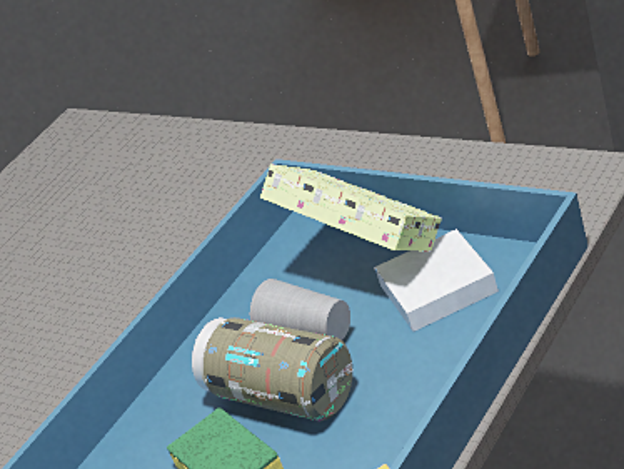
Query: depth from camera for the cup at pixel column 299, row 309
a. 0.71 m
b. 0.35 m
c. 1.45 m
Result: c. 1.45 m
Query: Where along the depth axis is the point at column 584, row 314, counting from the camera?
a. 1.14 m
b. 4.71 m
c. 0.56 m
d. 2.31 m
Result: d. 2.31 m
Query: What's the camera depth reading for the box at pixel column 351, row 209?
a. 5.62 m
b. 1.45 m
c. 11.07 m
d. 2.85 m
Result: b. 1.45 m
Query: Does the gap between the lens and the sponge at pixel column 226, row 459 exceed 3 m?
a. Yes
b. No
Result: b. No
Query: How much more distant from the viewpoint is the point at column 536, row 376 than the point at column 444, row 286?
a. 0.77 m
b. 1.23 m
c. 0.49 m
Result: a. 0.77 m
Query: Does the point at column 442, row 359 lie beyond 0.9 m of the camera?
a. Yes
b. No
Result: a. Yes
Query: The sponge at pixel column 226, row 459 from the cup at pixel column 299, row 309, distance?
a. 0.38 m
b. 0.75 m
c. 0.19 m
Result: c. 0.19 m
